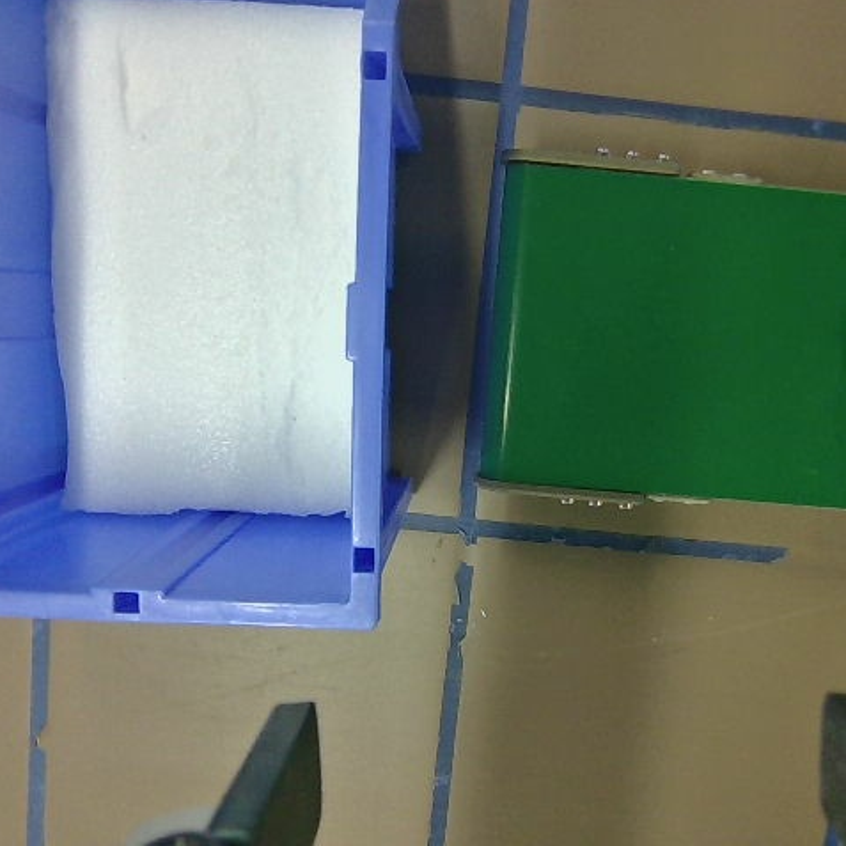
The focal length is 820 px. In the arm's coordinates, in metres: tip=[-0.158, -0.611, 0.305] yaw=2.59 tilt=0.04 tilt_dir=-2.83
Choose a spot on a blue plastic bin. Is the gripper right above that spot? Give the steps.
Blue plastic bin: at (7, 552)
Spot straight below the gripper: (513, 479)
Gap right in the image ≈ -0.233 m
Gap up in the image ≈ -0.013 m
Image right, in the arm's axes = (cos(yaw), sin(yaw)) = (cos(2.59), sin(2.59)) = (-0.852, 0.524)
Image up, in the arm's axes = (-sin(yaw), cos(yaw)) = (-0.524, -0.852)
Move = gap right × image right + gap up × image up = -0.233 × (-0.852, 0.524) + (-0.013) × (-0.524, -0.852) = (0.205, -0.111) m
New position = tip + move = (-0.158, -0.611) + (0.205, -0.111) = (0.047, -0.722) m
Distance to move = √(0.205² + (-0.111)²) = 0.233 m
Lined up (within 0.02 m)? 0.233 ≥ 0.02, so no
